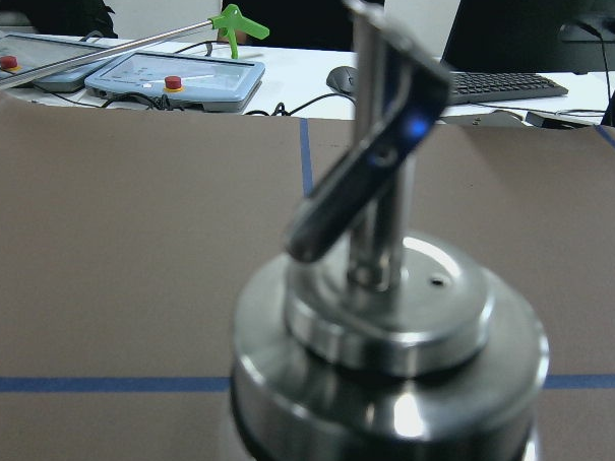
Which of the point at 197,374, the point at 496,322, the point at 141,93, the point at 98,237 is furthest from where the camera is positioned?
the point at 141,93

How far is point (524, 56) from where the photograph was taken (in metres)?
0.708

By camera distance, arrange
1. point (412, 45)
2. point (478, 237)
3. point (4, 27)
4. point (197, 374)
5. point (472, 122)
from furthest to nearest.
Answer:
point (4, 27) → point (472, 122) → point (478, 237) → point (197, 374) → point (412, 45)

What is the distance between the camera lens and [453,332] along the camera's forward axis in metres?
0.133

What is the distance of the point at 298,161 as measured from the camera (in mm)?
508

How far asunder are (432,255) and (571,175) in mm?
459

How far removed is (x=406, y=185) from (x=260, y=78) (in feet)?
2.879

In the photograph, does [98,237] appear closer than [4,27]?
Yes

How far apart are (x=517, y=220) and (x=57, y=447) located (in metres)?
0.407

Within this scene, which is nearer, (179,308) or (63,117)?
(179,308)

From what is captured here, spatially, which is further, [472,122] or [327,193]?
[472,122]

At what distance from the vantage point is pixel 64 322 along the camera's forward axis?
307 mm

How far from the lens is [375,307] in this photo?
0.458ft

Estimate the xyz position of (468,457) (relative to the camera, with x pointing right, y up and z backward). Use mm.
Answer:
(45, -63, -130)

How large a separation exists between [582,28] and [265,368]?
802mm

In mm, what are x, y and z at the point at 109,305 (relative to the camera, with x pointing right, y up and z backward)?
(-135, -51, -323)

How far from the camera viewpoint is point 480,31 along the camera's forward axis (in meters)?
0.657

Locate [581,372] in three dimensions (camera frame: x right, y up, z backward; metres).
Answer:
(0.180, -0.093, -0.306)

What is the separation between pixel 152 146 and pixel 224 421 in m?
0.341

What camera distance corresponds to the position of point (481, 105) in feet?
3.199

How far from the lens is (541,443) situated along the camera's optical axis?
0.262 metres

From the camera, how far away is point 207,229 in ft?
1.311

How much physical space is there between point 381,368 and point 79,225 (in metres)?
0.335
